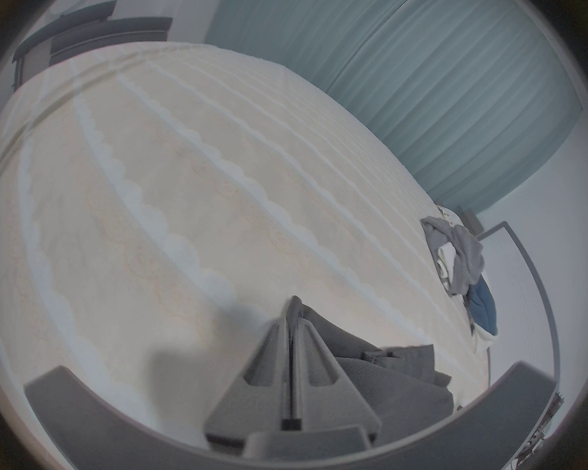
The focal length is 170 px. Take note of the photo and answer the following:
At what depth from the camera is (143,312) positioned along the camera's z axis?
2.32 inches

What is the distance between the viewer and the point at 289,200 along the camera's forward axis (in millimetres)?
152

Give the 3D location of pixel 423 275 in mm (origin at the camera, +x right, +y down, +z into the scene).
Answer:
(235, 73, 250)

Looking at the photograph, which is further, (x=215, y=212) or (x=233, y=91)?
(x=233, y=91)

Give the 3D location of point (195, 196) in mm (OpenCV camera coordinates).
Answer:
(-69, -27, 105)

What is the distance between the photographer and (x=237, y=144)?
0.155m

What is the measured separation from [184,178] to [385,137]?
58.97 inches

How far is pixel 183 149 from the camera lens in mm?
117

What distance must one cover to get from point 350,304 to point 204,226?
0.128 metres

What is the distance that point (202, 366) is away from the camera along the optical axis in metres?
0.062

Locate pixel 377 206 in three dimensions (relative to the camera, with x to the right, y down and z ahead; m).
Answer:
(0.140, -0.048, 0.262)

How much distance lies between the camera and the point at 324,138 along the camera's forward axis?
0.295m

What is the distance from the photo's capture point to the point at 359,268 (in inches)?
6.28

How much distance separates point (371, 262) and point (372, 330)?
0.074 m

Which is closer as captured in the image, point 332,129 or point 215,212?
point 215,212

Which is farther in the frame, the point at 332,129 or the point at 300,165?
the point at 332,129

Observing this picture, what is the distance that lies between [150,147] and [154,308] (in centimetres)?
12.7

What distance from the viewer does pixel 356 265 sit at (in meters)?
0.159

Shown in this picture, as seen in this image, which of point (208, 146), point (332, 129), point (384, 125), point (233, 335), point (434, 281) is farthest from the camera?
point (384, 125)

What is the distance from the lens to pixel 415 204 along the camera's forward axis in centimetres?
48.9

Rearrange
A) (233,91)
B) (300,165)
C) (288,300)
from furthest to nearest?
1. (233,91)
2. (300,165)
3. (288,300)

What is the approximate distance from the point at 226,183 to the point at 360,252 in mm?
148

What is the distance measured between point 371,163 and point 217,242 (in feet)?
1.454
